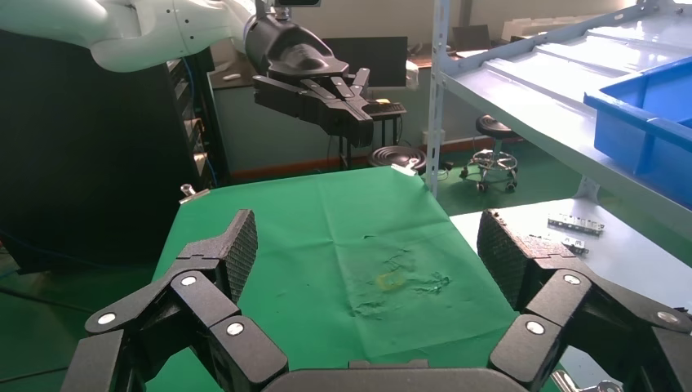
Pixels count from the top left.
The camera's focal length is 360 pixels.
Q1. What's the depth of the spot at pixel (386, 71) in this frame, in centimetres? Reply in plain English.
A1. The depth is 199 centimeters.

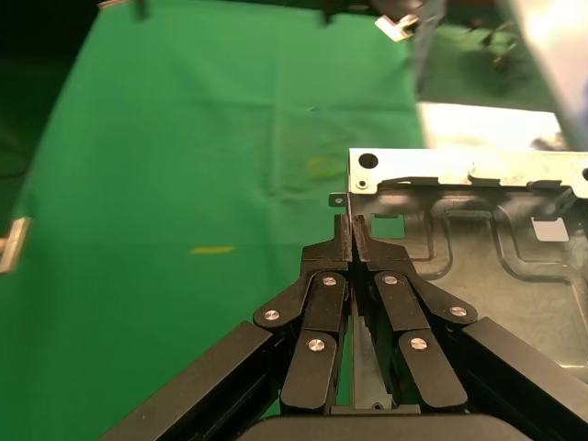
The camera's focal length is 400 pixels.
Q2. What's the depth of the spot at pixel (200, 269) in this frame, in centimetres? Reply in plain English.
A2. The depth is 52 centimeters.

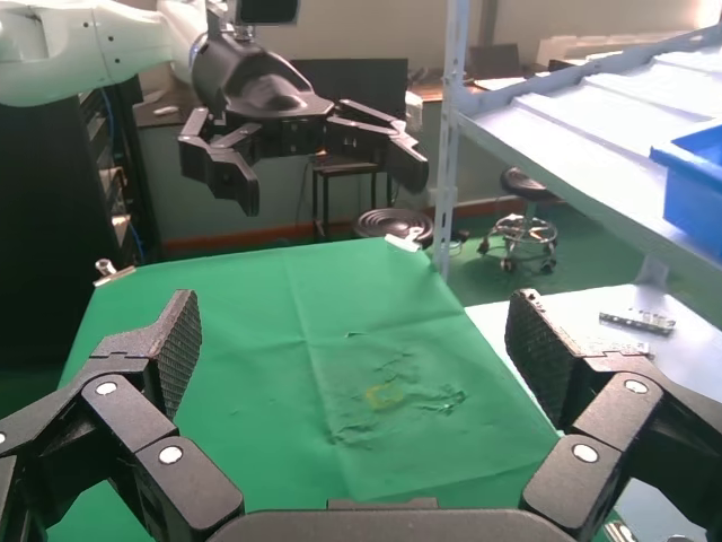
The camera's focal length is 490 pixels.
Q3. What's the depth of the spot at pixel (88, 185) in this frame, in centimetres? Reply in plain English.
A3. The depth is 148 centimeters.

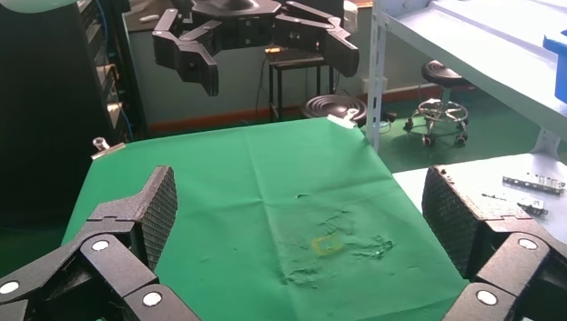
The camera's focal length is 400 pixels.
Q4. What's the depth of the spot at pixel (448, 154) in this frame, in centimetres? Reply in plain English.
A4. The depth is 222 centimeters.

